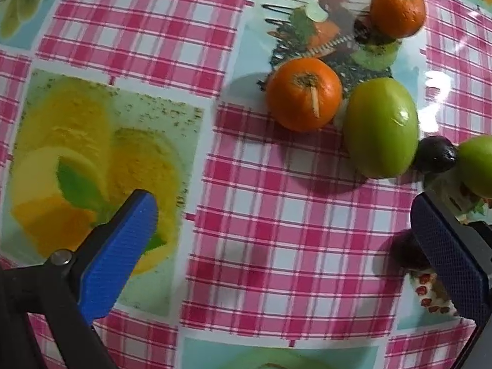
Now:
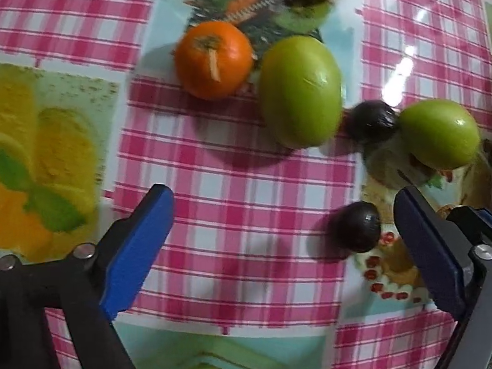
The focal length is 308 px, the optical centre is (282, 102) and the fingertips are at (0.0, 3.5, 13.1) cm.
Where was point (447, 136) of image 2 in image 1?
out of view
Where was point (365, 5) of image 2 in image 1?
[427, 45]
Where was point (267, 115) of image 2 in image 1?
[353, 149]
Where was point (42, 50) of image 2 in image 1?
[117, 68]
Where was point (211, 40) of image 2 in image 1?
[309, 77]
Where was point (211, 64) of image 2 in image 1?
[313, 101]
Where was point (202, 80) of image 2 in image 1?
[301, 115]
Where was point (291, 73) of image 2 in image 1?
[381, 113]
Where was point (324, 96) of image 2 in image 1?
[406, 134]
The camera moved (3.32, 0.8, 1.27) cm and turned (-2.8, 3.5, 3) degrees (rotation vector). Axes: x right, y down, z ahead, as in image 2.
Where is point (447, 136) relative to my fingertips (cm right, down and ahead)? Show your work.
Match in image 1: out of view, so can't triangulate
Depth ≈ 14.1 cm
Right of the camera ≈ 8.4 cm
Down from the camera ≈ 1.8 cm
From the fingertips = (right, down, depth) - fingertips = (8.4, 1.8, 14.1) - (0.0, 3.5, 13.1) = (8.4, -1.7, 1.0) cm
If I closed now, would that point be between the fingertips? no
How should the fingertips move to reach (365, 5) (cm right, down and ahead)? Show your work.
Match in image 1: (427, 45)
Lens distortion: too large to triangulate
Depth ≈ 18.4 cm
Right of the camera ≈ 5.2 cm
Down from the camera ≈ -6.2 cm
From the fingertips = (right, down, depth) - fingertips = (5.2, -6.2, 18.4) - (0.0, 3.5, 13.1) = (5.2, -9.7, 5.3) cm
If I closed now, would that point be between the fingertips? no
